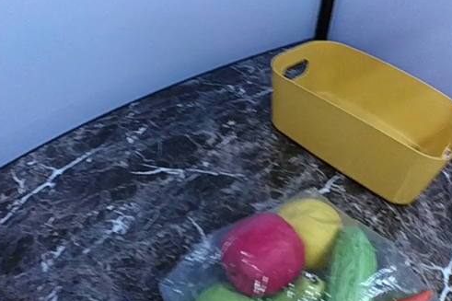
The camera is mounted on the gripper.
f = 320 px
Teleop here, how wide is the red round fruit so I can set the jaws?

0.072 meters.

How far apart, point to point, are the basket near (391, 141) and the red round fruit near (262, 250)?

0.224 meters.

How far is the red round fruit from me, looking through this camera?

0.260 meters.

